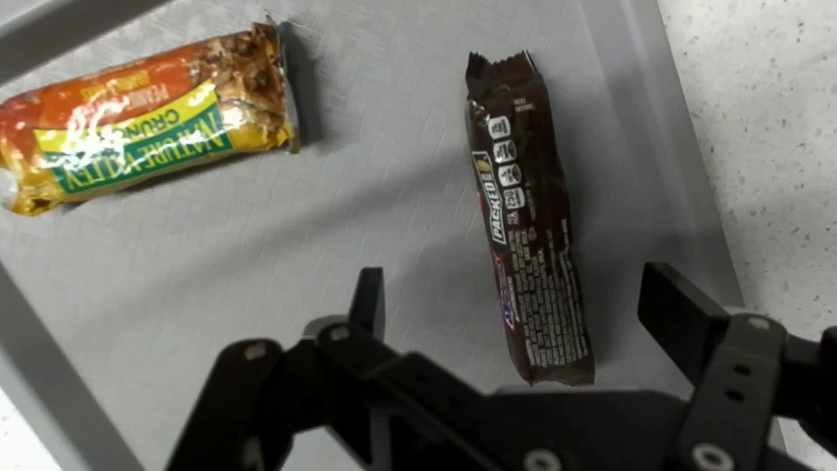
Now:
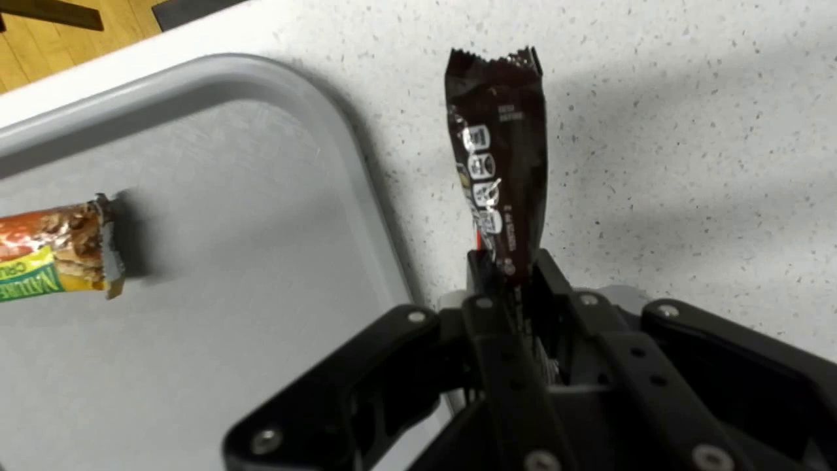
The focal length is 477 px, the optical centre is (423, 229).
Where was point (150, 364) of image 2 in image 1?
[320, 272]
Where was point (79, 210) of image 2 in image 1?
[245, 33]
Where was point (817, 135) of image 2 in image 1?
out of view
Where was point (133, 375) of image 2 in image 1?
[297, 291]
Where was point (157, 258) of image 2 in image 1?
[331, 116]
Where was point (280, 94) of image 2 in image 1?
out of view
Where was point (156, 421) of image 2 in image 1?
hidden
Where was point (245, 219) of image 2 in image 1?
[450, 44]
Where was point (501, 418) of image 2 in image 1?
on the gripper
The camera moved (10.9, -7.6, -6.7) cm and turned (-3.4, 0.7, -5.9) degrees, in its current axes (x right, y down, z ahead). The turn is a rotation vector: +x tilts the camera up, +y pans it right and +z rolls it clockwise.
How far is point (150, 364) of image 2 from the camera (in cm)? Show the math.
In image 1: (320, 272)
Lens distortion: small
Corrected for the turn = (320, 272) rotated by (3.4, -0.7, 5.9) degrees = (312, 233)
Shift in x = 312 - 150 = 162 px
Pixels from centre = 312 - 423 = -111 px
Depth = (focal length × move right - pixels from centre × move ahead) / shift = (477 × 10.9 - (-111) × (-6.7)) / 162 = (5199.3 - 743.7) / 162 = 4455.6 / 162 = 27.5 cm
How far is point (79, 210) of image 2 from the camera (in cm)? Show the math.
In image 1: (245, 33)
Lens distortion: small
Corrected for the turn = (245, 33) rotated by (3.4, -0.7, 5.9) degrees = (257, -20)
Shift in y = -20 - 210 = -230 px
Pixels from centre = -20 - 229 = -249 px
Depth = (focal length × move down - pixels from centre × move ahead) / shift = (477 × (-7.6) - (-249) × (-6.7)) / (-230) = (-3625.2 - 1668.3) / (-230) = -5293.5 / (-230) = 23.0 cm
